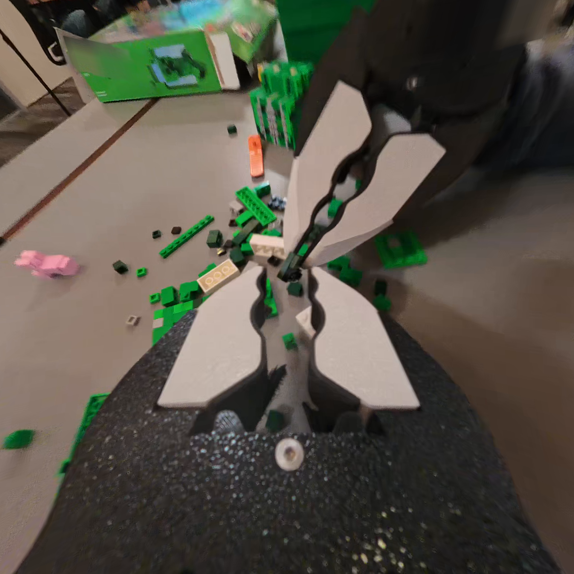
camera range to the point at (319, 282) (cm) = 11.1
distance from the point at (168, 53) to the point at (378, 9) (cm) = 42.6
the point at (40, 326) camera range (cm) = 21.0
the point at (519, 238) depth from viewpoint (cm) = 18.8
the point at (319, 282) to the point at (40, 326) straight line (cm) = 25.3
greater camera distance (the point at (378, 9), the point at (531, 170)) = point at (531, 170)
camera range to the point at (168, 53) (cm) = 38.1
